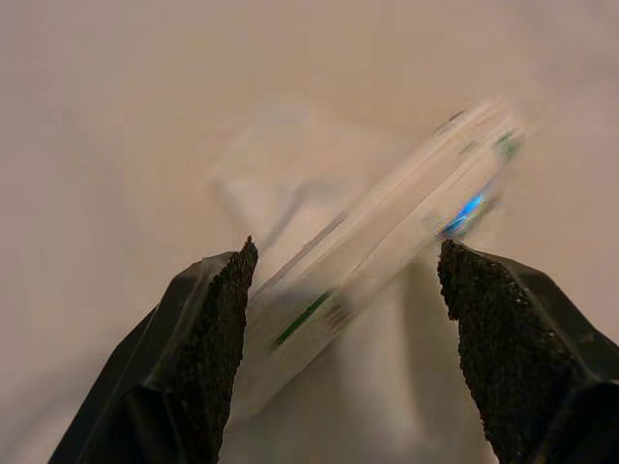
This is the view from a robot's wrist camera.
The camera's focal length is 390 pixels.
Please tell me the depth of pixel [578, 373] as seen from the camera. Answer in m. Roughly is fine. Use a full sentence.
Measured from the camera, pixel [578, 373] is 0.06 m away.
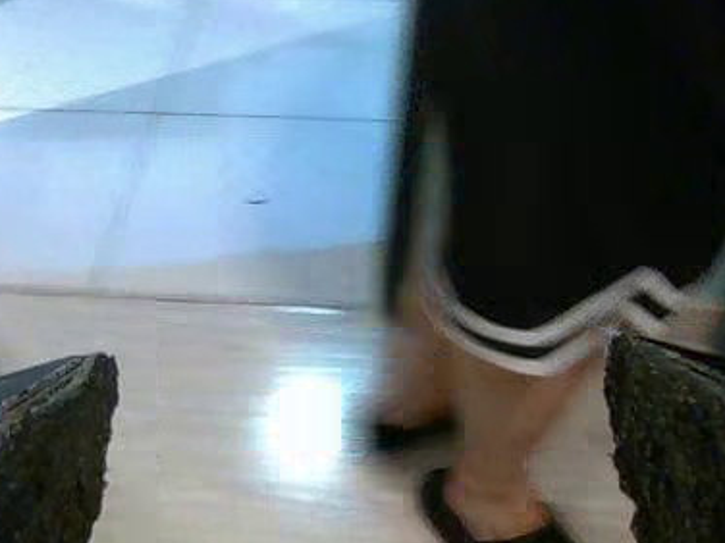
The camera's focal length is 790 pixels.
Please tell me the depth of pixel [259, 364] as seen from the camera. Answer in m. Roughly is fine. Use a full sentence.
Measured from the camera, pixel [259, 364] is 1.00 m away.
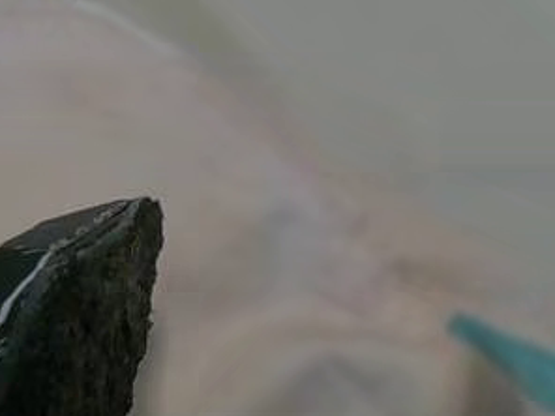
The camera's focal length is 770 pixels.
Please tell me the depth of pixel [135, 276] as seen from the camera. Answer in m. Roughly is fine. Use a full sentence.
Measured from the camera, pixel [135, 276] is 0.10 m away.
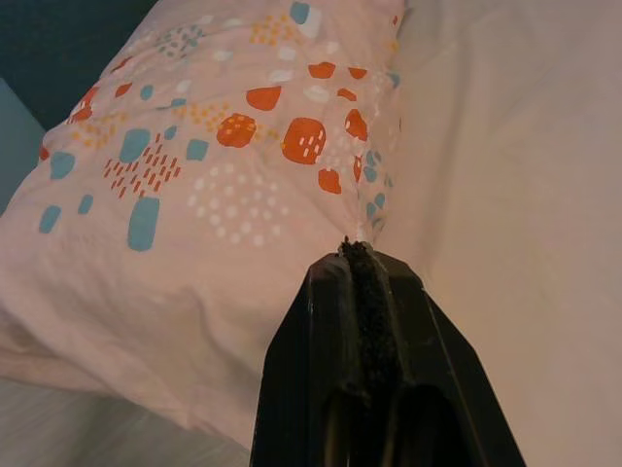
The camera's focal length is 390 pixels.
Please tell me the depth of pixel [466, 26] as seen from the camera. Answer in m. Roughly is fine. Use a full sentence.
Measured from the camera, pixel [466, 26] is 0.61 m away.
